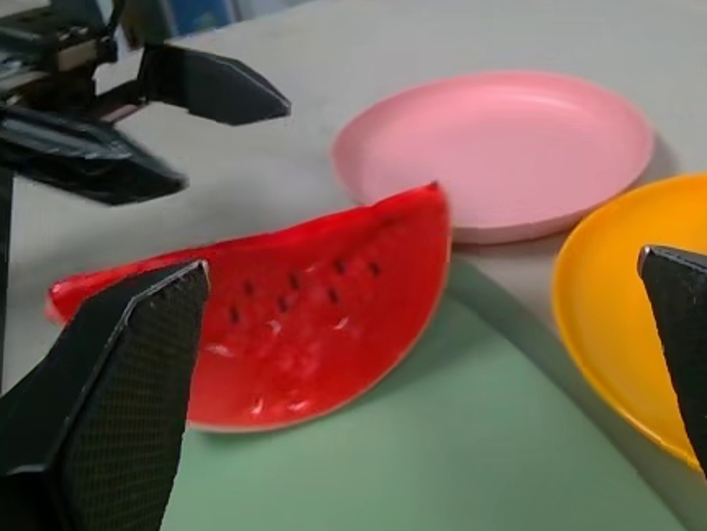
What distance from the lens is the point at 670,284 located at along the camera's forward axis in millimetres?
92

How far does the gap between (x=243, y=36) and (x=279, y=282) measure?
540mm

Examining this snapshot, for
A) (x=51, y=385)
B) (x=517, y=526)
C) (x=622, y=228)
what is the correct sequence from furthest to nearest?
(x=622, y=228)
(x=517, y=526)
(x=51, y=385)

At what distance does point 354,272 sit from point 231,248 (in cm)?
4.7

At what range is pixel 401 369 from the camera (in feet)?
0.917

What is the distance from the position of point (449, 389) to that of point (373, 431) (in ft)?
0.116

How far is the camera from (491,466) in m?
0.236

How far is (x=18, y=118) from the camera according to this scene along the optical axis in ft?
0.744

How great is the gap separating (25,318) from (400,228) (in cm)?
22.8

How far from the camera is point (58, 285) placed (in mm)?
210

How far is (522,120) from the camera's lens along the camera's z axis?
42.8 centimetres

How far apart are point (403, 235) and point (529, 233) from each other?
95mm

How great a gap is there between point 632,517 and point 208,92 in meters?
0.218

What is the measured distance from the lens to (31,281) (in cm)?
38.3

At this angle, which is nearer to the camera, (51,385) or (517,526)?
(51,385)

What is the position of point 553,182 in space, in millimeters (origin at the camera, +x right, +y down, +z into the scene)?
(114, -47, 363)

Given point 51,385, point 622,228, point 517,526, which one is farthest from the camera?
point 622,228

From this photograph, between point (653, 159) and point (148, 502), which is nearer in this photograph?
point (148, 502)

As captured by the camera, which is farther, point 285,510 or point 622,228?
point 622,228

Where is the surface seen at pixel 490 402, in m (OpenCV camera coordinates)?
(0.054, 0.054, 0.257)

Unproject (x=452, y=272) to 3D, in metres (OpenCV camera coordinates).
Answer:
(0.048, 0.003, 0.317)

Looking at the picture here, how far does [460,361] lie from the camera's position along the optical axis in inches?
10.89

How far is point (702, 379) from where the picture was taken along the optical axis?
84 millimetres
